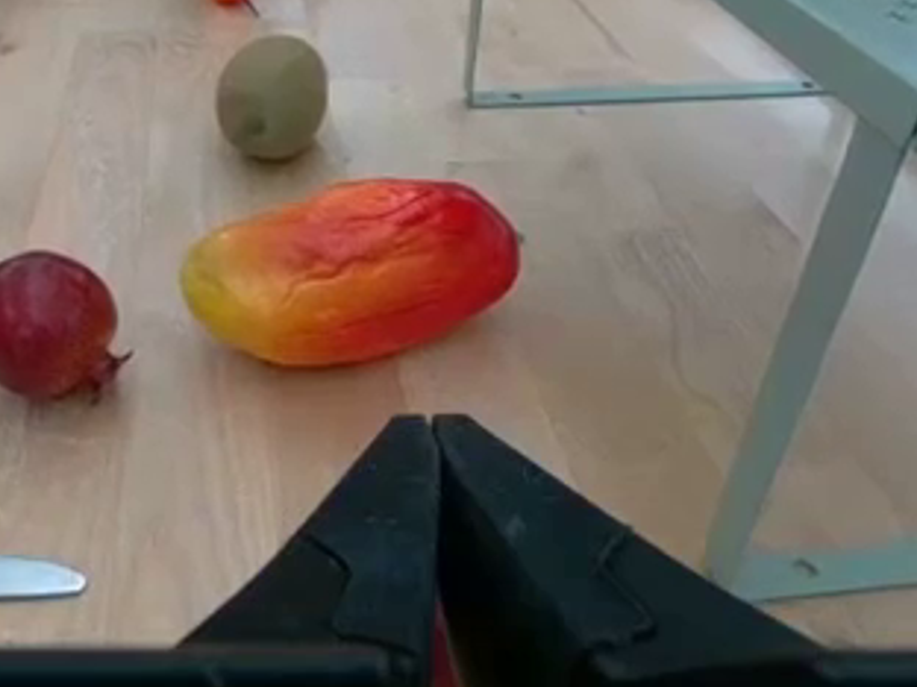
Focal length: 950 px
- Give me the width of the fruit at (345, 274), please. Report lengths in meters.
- 0.060 m
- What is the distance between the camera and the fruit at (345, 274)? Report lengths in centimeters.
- 31.8 cm
